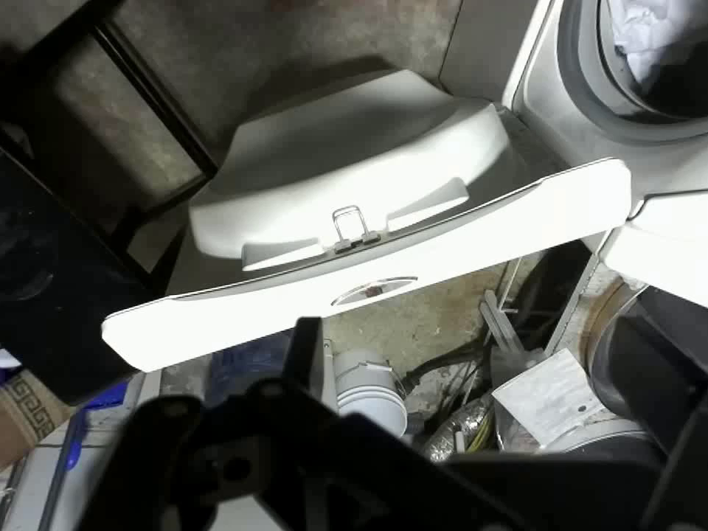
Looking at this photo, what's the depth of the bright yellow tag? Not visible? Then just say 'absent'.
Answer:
absent
Need the camera-distance difference: the spot at column 139, row 138 minus the black counter near column 44, row 302. Not visible? Then just say 'absent'.
Answer:
About 517 mm further away.
Compute the depth of the spot at column 492, row 332 in camera coordinates.
Answer:
That's 1562 mm.
Work out how much farther the spot at column 223, row 188 lies from the camera than the spot at column 457, row 245 does.
Answer:
138 mm more distance.
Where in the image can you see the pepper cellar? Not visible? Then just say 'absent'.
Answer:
absent
